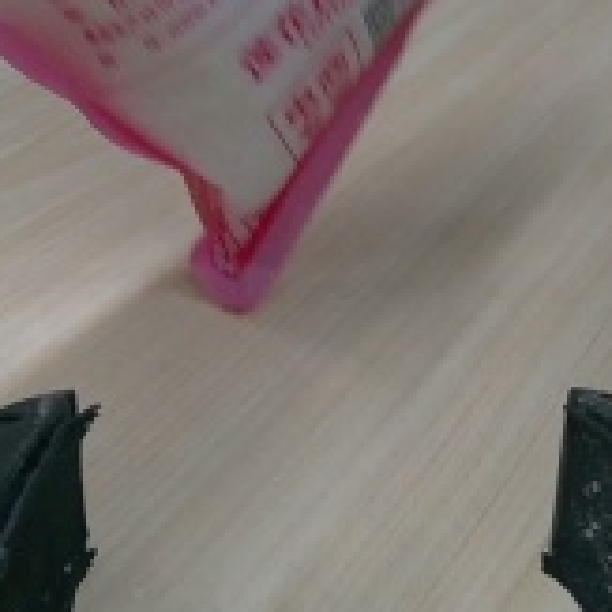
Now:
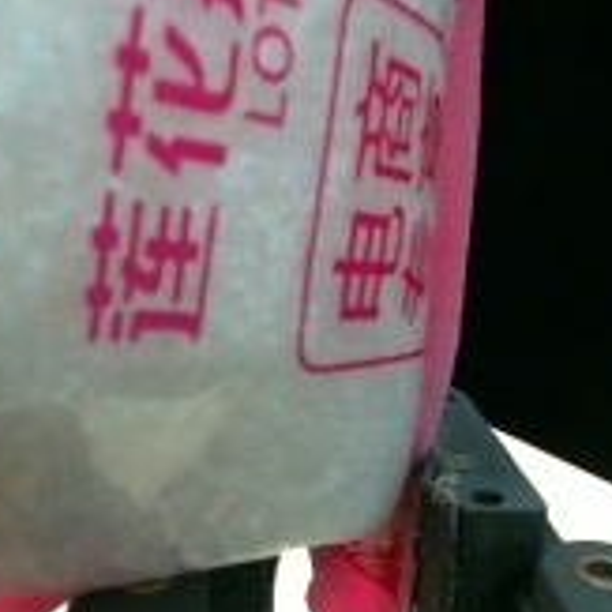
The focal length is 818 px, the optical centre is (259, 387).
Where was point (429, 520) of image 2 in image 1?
on the gripper
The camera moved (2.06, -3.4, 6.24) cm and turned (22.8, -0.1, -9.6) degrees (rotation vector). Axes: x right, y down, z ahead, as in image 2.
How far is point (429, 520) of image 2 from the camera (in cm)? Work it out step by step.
In image 1: it moves with the camera, so can't triangulate
Estimated depth ≈ 8.1 cm
